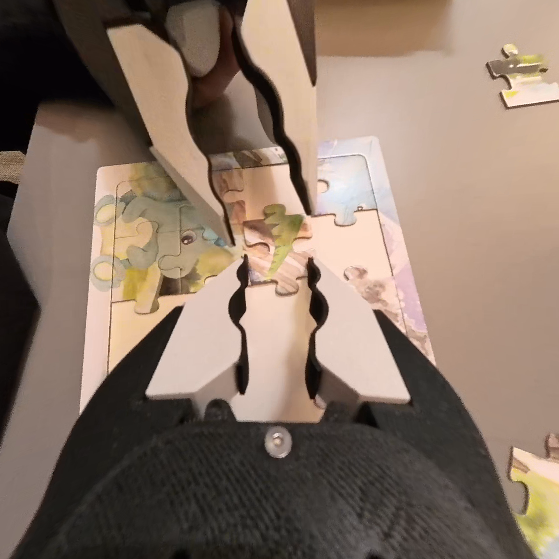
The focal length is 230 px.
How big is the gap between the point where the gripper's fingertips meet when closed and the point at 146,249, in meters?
0.094

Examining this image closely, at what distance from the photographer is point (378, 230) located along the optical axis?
0.164m

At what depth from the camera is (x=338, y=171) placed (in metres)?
0.176

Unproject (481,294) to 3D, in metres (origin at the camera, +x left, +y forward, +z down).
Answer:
(-0.131, 0.152, 0.010)

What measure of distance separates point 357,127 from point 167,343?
202mm

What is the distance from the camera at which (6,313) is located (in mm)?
147

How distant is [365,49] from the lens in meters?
0.201

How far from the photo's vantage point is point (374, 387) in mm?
65

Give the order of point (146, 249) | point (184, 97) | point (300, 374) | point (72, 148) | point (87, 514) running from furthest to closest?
point (72, 148) > point (146, 249) > point (300, 374) > point (184, 97) > point (87, 514)

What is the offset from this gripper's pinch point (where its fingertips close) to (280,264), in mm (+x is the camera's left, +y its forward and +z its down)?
(-1, 7, 4)

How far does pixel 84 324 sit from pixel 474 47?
37.3 centimetres

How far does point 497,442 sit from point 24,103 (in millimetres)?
425

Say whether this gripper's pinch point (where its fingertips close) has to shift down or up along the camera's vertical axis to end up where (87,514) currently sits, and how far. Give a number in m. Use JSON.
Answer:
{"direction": "down", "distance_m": 0.055}

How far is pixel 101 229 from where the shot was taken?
169mm

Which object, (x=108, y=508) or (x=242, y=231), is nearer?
(x=108, y=508)

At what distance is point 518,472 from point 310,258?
0.538 ft

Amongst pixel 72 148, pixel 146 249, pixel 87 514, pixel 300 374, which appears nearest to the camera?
pixel 87 514

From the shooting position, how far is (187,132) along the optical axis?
111mm

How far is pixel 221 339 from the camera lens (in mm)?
79

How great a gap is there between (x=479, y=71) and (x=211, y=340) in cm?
29.2

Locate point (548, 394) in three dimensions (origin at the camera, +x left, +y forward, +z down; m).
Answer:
(-0.158, 0.138, 0.068)

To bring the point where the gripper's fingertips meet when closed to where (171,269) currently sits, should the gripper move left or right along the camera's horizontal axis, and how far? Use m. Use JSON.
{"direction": "left", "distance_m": 0.074}

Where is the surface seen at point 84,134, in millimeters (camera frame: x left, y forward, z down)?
(156, 188, -116)

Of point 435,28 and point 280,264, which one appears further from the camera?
point 435,28

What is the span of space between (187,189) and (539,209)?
0.235 m

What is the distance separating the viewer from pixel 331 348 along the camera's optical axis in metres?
0.076

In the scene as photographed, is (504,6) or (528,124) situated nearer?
(528,124)
